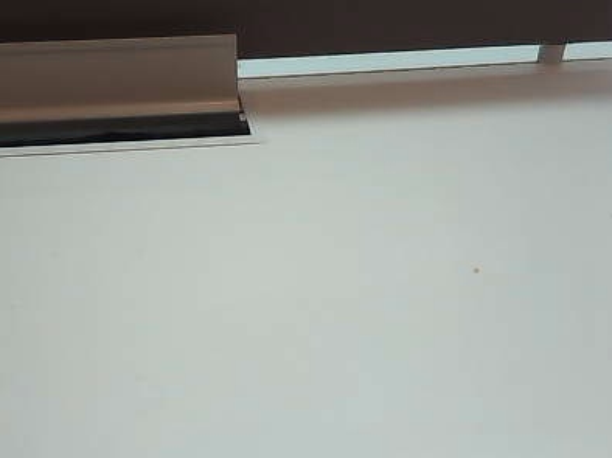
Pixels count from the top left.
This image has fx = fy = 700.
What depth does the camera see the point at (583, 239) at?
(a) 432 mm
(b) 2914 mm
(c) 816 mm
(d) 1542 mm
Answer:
a
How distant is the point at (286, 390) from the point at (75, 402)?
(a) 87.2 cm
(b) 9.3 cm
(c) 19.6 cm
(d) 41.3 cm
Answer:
b
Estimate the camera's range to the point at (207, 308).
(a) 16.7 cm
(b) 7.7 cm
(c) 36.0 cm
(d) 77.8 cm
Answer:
c
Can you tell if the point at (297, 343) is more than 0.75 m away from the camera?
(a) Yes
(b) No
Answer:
b
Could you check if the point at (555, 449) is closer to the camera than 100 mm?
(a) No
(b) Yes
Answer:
a
